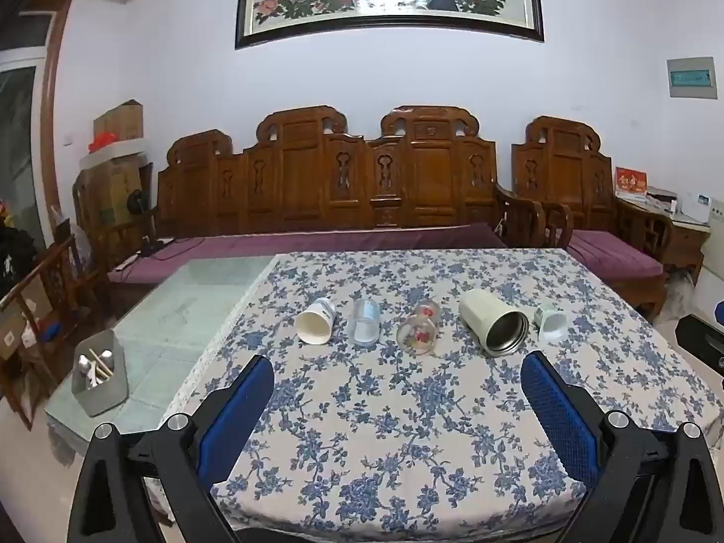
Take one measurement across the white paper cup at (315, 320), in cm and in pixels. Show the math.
Real size ~ 7.0 cm
Opposite edges: (306, 309), (330, 338)
Apparent size = sqrt((330 - 306)**2 + (338 - 309)**2) = 38 px
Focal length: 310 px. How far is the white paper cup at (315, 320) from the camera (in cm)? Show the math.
Depth = focal length * real size / apparent size = 310 * 7.0 / 38 = 57.1 cm
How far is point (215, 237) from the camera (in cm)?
155.7
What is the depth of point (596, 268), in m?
1.072
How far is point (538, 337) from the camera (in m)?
0.555
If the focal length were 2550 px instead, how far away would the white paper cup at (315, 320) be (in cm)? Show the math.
Depth = focal length * real size / apparent size = 2550 * 7.0 / 38 = 469.7 cm
